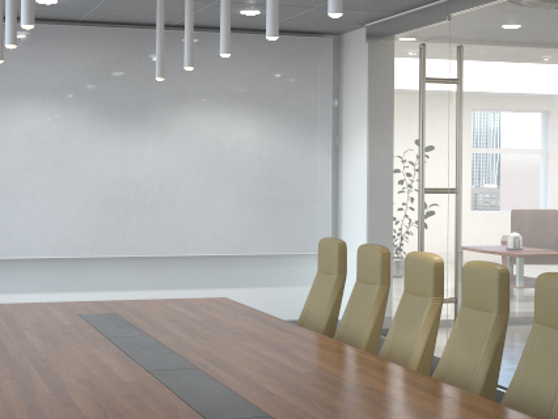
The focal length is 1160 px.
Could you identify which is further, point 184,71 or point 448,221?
point 184,71

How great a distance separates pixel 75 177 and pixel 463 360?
696 cm

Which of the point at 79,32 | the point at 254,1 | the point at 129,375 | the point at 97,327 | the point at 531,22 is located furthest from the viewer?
the point at 79,32

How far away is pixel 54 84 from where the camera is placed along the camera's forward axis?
12.3 metres

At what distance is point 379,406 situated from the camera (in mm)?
4912

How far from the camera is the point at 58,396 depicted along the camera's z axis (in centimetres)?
512

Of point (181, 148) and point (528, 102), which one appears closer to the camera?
point (528, 102)

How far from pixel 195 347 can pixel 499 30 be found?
14.9ft

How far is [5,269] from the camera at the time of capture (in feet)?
40.7

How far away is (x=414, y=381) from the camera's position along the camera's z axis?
5508 millimetres

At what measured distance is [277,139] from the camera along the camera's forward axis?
1307cm

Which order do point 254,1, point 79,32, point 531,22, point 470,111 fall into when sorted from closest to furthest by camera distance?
point 531,22 → point 470,111 → point 254,1 → point 79,32

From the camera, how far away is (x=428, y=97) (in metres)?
11.1

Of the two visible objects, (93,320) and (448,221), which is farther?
(448,221)

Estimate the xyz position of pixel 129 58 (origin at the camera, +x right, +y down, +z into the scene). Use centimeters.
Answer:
(-162, -163, 1253)

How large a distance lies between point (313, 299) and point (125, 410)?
399 cm

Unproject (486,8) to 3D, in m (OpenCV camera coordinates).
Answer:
(1.79, -1.73, 9.94)

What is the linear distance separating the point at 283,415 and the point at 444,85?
6507 millimetres

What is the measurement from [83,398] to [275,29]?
242 centimetres

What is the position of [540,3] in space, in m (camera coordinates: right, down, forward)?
(2.06, -1.62, 9.09)

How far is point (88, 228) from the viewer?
490 inches

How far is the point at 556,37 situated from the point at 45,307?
4.35 m

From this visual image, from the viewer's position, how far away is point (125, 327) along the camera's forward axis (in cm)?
738
